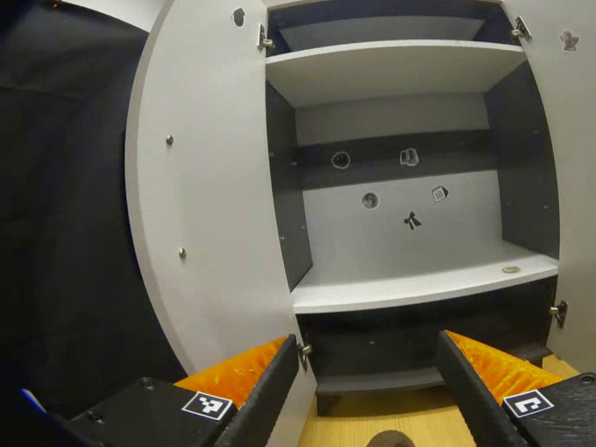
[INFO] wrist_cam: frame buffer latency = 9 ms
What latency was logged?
The logged frame buffer latency was 9 ms.
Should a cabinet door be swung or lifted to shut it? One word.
Swung
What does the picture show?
A gripper with orange and black fingers faces a mostly empty white and dark cabinet with its doors open and small stickers inside.
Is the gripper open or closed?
It is open.
Which lies at a shorter distance from the camera: the point at (358, 284) or the point at (447, 230)?
The point at (358, 284)
